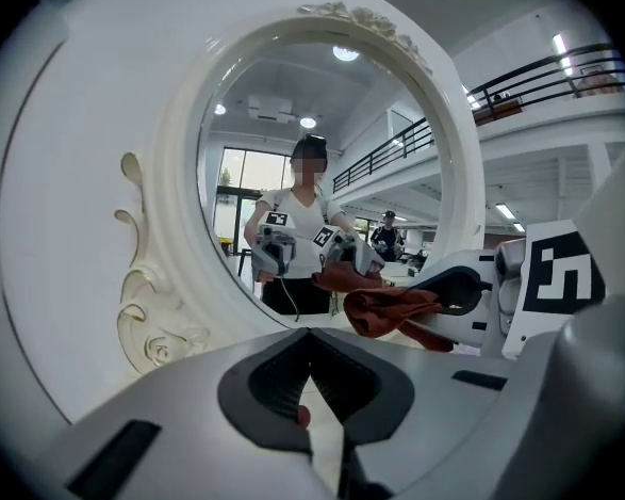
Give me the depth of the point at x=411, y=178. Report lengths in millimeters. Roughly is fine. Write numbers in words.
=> Two thousand seven hundred eighty-one millimetres.
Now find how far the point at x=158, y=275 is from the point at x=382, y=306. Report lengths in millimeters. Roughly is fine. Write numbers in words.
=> Two hundred thirty millimetres.
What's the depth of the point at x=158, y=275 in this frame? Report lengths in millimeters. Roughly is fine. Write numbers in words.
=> One hundred twenty-nine millimetres.
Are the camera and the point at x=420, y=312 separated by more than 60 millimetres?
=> Yes.
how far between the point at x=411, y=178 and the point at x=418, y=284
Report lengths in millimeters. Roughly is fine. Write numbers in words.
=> Three thousand five hundred twenty-five millimetres.
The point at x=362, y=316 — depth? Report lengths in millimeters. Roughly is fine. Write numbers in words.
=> One hundred forty-two millimetres.
